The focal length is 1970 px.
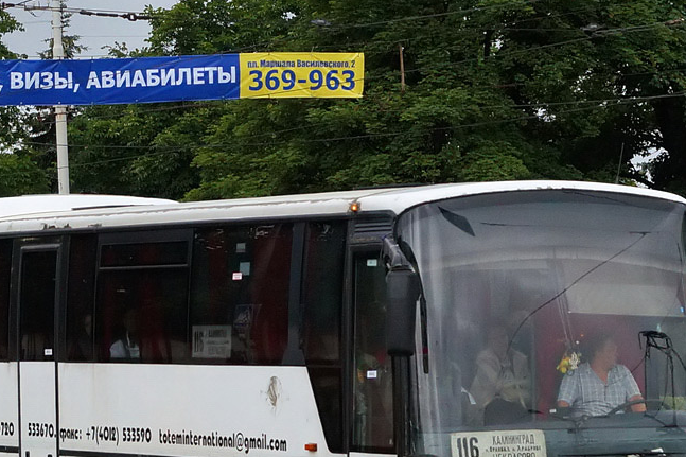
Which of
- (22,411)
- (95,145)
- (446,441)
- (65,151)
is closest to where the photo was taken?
(446,441)

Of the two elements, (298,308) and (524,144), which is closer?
(298,308)

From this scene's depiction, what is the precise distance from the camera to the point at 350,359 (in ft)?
42.4

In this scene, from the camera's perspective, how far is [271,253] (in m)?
13.9

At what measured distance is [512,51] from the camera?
41186mm

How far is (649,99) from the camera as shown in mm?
40455

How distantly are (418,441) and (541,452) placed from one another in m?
0.76

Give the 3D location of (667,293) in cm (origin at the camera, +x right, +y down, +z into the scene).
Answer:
(212, 42, 1293)

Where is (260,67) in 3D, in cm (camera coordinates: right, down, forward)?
(-139, -270, 3304)

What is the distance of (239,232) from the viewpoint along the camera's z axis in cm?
1432

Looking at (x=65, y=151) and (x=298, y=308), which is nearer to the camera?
(x=298, y=308)

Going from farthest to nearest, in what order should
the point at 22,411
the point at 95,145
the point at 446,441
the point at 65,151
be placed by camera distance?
1. the point at 95,145
2. the point at 65,151
3. the point at 22,411
4. the point at 446,441

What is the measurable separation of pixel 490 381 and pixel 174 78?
2124 cm

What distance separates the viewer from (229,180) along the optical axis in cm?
4470

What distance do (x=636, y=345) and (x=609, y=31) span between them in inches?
1110

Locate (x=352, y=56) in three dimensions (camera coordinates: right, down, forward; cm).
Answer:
(16, -291, 3351)

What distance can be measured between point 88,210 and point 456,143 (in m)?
24.3

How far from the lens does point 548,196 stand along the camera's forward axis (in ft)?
42.4

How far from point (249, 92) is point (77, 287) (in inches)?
681

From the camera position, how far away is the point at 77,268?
52.6 feet

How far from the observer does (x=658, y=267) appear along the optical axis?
511 inches

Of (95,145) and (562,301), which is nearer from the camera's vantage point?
(562,301)

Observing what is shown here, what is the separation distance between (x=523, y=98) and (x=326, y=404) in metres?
29.6
